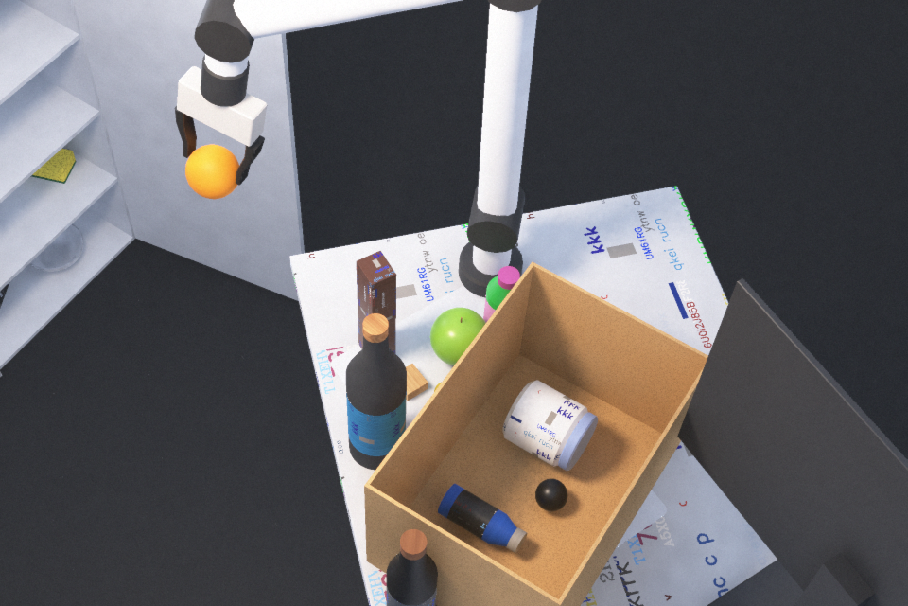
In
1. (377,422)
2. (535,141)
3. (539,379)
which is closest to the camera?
(377,422)

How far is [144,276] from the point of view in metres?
3.05

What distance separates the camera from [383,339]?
155.8 centimetres

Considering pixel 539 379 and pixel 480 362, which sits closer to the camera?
pixel 480 362

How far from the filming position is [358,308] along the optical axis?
1804mm

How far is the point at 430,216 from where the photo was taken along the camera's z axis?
3.18 meters

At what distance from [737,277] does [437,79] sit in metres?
0.93

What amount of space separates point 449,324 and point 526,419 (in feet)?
0.59

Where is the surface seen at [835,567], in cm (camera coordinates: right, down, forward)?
(41.0, 28.4, 143.0)

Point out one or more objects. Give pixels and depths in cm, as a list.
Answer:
- bottle (375, 396): 162.2 cm

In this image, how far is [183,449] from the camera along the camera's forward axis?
280.8 cm

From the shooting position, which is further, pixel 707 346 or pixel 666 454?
pixel 707 346

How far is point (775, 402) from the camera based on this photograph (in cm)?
142.3

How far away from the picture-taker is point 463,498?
1711mm

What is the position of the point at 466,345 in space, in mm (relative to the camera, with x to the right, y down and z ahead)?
(17, 58, 1820)

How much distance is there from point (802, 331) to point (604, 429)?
135.2cm

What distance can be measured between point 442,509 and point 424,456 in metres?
0.08

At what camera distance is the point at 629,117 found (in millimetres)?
3378
